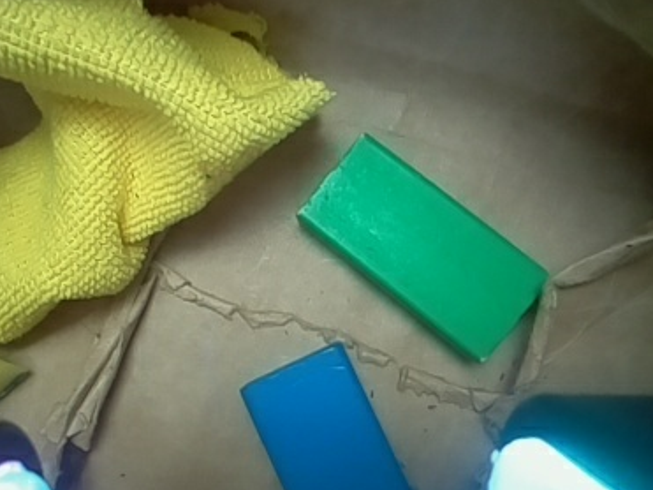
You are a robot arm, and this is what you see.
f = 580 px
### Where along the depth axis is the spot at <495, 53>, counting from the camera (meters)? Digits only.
0.159

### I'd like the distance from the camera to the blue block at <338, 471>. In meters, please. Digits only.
0.147

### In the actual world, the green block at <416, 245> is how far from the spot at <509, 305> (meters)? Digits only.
0.027

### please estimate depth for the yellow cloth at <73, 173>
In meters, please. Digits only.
0.130

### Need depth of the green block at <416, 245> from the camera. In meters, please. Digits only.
0.152

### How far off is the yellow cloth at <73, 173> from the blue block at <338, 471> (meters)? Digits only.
0.099

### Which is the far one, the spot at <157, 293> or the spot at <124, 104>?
spot at <157, 293>

